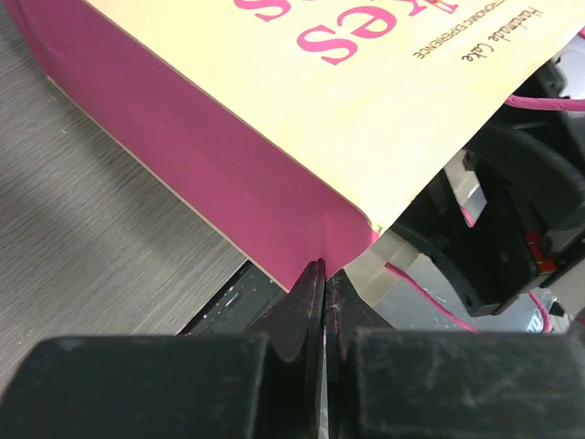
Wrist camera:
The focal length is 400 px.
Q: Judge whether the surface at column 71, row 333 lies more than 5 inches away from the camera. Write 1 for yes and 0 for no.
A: 1
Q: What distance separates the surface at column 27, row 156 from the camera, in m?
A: Depth: 0.29 metres.
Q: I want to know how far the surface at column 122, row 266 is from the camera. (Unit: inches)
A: Roughly 13 inches.
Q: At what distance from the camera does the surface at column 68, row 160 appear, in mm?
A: Roughly 305 millimetres.
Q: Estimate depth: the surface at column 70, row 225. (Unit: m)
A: I'd estimate 0.31 metres.
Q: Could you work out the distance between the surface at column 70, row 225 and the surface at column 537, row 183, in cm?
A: I get 31 centimetres.
